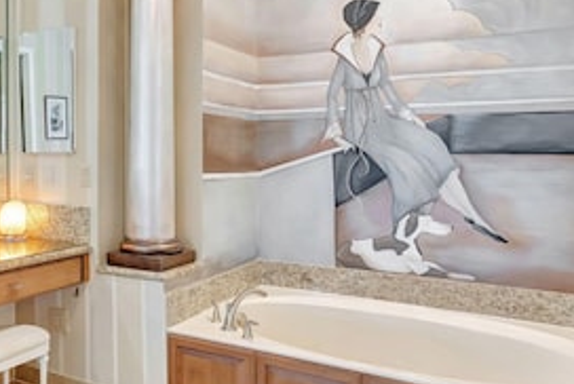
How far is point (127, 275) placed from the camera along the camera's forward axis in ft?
9.24

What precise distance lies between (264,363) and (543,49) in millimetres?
2085

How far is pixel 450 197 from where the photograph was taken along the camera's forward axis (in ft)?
11.1

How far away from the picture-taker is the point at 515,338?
298 centimetres

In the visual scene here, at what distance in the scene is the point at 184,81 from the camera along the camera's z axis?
2995 millimetres

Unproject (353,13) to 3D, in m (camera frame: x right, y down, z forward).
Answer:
(0.35, -1.05, 3.49)

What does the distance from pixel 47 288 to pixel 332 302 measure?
5.12 feet

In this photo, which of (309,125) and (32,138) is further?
(309,125)

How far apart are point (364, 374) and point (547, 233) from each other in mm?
1324

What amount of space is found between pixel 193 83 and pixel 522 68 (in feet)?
5.47

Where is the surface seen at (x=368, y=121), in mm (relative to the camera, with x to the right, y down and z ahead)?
(423, -418, 3494)

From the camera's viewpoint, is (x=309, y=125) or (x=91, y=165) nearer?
(x=91, y=165)

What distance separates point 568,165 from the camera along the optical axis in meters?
3.21

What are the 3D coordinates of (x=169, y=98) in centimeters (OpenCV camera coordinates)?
(-61, -48, 283)

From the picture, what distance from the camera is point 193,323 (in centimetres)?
289

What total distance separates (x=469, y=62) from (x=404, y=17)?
42 centimetres

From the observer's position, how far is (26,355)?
95.1 inches

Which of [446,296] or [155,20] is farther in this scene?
[446,296]

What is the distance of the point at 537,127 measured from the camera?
324cm

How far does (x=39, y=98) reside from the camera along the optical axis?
2.93m

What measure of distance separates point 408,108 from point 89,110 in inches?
69.8
